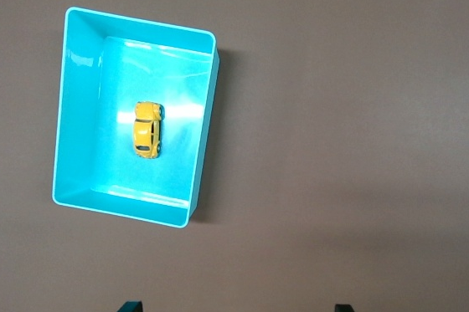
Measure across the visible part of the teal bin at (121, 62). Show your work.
Physical size ≈ 32.6 cm
Edges: (114, 214), (145, 21)
Apparent size = √((145 − 114)² + (214 − 21)²) = 195 px
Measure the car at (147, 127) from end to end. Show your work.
Physical size ≈ 10.4 cm
Edges: (146, 157), (148, 101)
Apparent size = √((148 − 146)² + (157 − 101)²) = 56 px
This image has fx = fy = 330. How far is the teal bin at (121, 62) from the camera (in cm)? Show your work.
Depth = focal length × physical size / apparent size = 330 × 32.6 / 195 = 55.2 cm
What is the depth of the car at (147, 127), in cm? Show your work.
Depth = focal length × physical size / apparent size = 330 × 10.4 / 56 = 61.3 cm
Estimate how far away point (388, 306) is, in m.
0.67
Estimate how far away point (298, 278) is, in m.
0.67
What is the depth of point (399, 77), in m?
0.59
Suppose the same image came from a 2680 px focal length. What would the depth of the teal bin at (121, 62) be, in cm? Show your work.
Depth = focal length × physical size / apparent size = 2680 × 32.6 / 195 = 448.0 cm
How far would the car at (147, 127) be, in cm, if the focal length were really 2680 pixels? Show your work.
Depth = focal length × physical size / apparent size = 2680 × 10.4 / 56 = 497.7 cm
